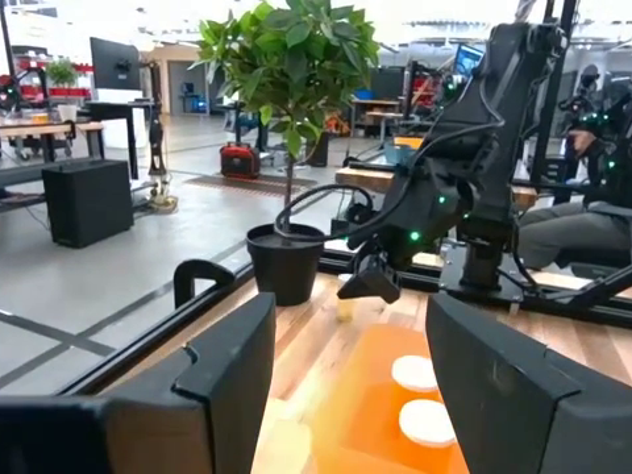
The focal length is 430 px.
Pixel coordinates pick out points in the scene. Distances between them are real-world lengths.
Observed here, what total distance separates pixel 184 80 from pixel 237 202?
202.2 cm

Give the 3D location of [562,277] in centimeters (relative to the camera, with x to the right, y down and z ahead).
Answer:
(42.1, 6.8, 71.7)

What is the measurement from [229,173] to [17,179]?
246.9 centimetres

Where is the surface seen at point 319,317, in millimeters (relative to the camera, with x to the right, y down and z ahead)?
(5, 118, 624)

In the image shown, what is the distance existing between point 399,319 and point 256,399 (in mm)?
566

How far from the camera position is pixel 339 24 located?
0.518 meters

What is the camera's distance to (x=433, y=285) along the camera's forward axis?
71.0cm

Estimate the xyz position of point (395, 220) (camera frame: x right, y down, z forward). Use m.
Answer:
(0.092, -0.019, 0.492)

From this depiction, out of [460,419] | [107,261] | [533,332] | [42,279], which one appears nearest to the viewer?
[460,419]

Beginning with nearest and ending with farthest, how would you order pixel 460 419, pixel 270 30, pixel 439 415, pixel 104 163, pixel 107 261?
pixel 460 419, pixel 439 415, pixel 270 30, pixel 107 261, pixel 104 163

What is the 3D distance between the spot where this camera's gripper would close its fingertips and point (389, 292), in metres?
0.444

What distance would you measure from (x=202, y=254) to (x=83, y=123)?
1626 millimetres

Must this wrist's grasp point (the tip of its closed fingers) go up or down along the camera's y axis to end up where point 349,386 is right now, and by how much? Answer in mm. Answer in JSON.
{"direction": "down", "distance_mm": 132}

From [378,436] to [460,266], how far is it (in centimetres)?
43.8

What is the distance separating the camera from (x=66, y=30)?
14.558ft

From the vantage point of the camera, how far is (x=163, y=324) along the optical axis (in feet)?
1.816

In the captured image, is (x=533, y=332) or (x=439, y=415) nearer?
(x=439, y=415)

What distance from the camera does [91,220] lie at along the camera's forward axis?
314.6 cm

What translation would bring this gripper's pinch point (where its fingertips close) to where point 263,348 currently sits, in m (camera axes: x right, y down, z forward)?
(-0.022, 0.004, -0.020)

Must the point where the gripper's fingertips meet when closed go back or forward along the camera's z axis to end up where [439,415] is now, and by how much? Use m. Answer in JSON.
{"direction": "forward", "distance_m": 0.228}

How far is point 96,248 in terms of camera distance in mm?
3123

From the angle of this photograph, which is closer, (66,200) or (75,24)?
(66,200)

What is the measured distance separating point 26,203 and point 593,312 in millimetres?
3913

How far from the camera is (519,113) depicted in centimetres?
50.7

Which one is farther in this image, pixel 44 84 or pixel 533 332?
pixel 44 84

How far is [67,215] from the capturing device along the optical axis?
3.043 meters

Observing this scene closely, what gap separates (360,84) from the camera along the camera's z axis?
0.557 m
